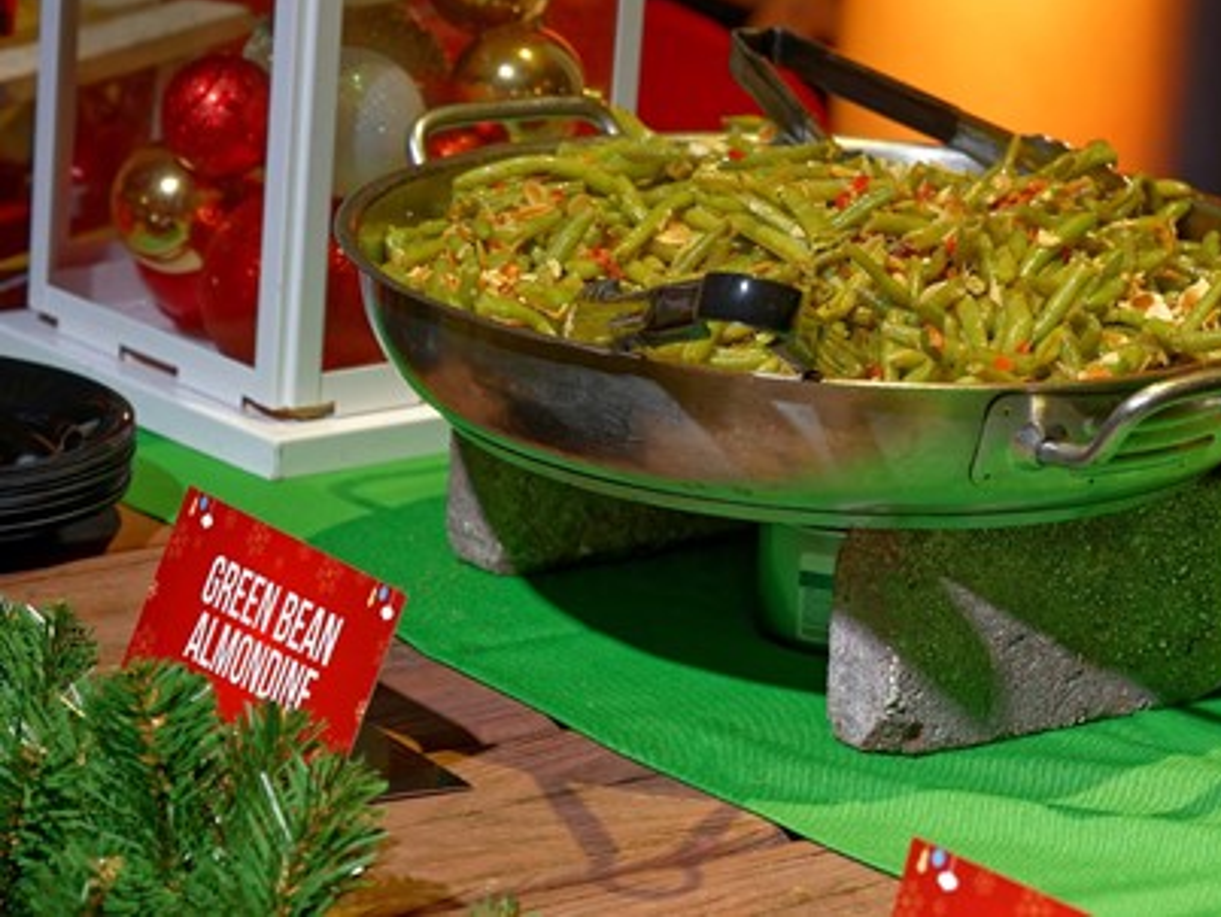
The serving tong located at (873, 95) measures 0.04 meters across.
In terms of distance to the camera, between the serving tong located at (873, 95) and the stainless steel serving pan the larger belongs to the serving tong.
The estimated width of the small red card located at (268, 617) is 0.10 meters.
